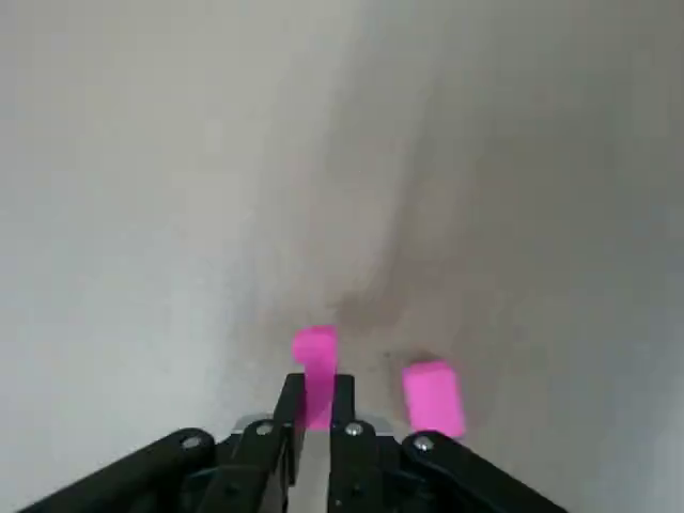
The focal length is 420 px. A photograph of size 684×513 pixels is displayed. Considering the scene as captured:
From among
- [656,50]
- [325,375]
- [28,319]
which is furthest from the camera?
[28,319]

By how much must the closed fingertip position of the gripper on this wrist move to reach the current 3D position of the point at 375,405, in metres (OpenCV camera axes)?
(0.024, 0.021, 0.051)

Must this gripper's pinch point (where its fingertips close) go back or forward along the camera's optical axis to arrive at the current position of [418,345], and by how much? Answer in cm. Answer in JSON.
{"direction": "forward", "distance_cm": 4.7}

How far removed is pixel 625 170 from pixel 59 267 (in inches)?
10.96

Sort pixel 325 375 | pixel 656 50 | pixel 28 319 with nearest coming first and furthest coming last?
pixel 325 375, pixel 656 50, pixel 28 319

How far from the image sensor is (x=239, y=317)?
0.675 feet

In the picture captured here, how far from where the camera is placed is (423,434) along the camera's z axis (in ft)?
0.344

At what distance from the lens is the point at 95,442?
8.46 inches

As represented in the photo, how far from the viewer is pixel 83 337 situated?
8.25 inches

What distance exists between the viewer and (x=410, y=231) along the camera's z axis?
0.199 metres

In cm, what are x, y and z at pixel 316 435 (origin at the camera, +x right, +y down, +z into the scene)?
(-1.4, 8.8, 20.9)

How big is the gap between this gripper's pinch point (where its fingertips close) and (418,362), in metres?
0.066

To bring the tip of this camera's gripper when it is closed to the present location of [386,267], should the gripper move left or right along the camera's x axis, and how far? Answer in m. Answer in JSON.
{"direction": "right", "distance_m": 0.029}

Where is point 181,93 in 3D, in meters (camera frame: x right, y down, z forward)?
(-0.077, -0.080, 0.196)

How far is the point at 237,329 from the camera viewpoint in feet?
0.677

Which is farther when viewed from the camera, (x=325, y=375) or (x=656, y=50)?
(x=656, y=50)

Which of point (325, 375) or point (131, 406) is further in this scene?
point (131, 406)

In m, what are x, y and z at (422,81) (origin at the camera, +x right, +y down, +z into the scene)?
(0.037, -0.084, 0.192)

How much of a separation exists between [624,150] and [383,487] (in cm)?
19.0

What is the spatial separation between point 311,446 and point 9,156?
0.208 metres

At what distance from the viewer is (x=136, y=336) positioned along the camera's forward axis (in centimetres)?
20.9

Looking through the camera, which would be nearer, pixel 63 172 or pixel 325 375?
pixel 325 375

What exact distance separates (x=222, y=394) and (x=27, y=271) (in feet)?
0.383

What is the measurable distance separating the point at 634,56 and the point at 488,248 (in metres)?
0.107

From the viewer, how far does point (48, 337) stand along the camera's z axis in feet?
0.690

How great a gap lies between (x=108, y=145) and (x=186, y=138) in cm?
3.9

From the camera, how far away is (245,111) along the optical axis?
196 mm
